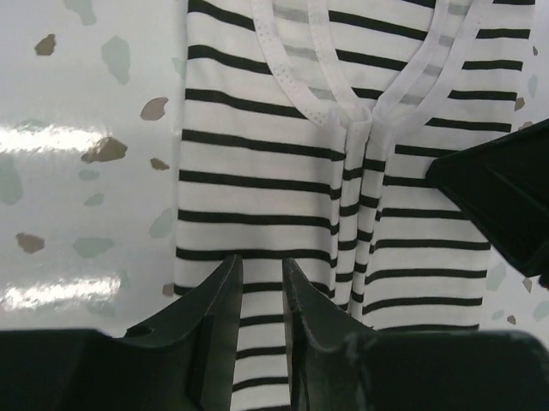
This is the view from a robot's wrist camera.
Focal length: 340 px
Please report the distance between the lens and the surface at (24, 184). Give it in m. Leave out the unit. Answer: 0.143
What distance separates the surface at (117, 237) from the camera? Give it in m. Leave out the unit. Answer: 0.157
Please report the distance between the lens and the surface at (185, 78). Give it in m. Leave out the unit. Answer: 0.154
depth of the surface at (302, 258)
Give it in m. Leave out the unit. Answer: 0.184
Compute the depth of the surface at (285, 182) in camera coordinates. Give it in m. Leave out the unit. Answer: 0.176
